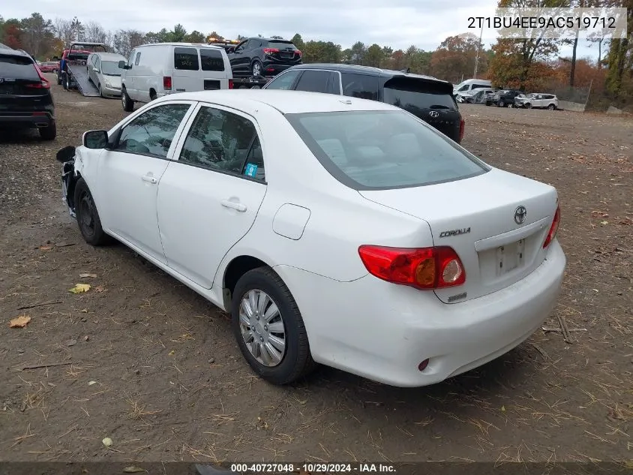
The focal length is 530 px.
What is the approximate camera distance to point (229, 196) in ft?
10.5

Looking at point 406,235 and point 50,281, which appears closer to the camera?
point 406,235

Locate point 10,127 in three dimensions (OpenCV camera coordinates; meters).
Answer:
(-5.29, -1.90, 9.12)

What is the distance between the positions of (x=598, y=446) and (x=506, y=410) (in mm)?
469

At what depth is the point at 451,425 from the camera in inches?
112

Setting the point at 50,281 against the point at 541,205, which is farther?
the point at 50,281

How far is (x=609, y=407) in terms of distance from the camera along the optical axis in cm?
302

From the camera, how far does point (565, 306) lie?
13.8 feet

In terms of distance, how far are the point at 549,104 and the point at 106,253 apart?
130 ft

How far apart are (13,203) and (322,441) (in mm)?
5506

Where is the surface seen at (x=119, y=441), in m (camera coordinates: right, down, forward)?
(-0.99, 1.03, 2.66)

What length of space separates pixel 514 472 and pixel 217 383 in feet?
5.52

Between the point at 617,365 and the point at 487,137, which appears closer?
the point at 617,365

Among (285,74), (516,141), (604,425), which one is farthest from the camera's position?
(516,141)

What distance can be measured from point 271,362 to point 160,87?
12.5 m

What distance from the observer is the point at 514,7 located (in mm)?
45770

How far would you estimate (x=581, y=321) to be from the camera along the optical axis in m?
3.99

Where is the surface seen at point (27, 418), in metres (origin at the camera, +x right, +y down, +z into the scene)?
(-1.53, 0.96, 2.80)

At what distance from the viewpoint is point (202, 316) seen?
3967 millimetres

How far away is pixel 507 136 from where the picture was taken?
567 inches

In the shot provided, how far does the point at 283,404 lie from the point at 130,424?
2.67 feet

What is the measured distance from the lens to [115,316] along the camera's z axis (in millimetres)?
3892

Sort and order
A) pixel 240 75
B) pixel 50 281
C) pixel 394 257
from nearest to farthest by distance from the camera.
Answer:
pixel 394 257 → pixel 50 281 → pixel 240 75
